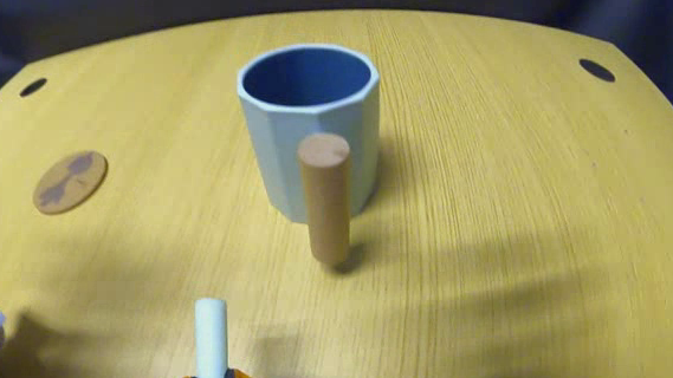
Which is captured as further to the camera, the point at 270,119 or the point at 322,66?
the point at 322,66

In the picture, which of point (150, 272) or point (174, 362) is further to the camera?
point (150, 272)

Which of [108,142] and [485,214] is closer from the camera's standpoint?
[485,214]

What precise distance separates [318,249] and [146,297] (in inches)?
4.62

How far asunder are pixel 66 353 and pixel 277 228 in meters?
0.17

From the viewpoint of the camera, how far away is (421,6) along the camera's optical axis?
1.686ft

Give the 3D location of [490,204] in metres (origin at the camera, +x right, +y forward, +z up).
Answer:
(0.110, 0.253, -0.010)

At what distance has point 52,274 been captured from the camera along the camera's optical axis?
219 mm

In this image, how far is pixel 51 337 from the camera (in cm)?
18.2

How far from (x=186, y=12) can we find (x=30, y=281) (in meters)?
0.51

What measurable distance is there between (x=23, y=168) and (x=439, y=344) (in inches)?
17.41

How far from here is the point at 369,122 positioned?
0.640ft

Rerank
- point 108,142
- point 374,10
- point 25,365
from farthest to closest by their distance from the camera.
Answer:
point 374,10, point 108,142, point 25,365

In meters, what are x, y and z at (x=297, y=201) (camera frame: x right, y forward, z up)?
(-0.023, 0.229, -0.008)

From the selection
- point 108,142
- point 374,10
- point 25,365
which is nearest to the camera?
point 25,365

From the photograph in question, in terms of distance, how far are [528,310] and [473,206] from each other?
8.7 centimetres

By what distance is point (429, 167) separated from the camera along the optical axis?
0.28m

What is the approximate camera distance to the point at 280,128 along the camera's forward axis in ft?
0.60

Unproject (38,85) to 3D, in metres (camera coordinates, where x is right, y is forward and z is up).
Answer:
(-0.483, 0.479, 0.223)

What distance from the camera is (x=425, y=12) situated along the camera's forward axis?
1.676 feet

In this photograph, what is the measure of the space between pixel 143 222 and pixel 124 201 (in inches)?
1.43

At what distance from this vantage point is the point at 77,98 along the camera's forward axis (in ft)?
1.36

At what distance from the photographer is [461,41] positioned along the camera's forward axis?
0.43m
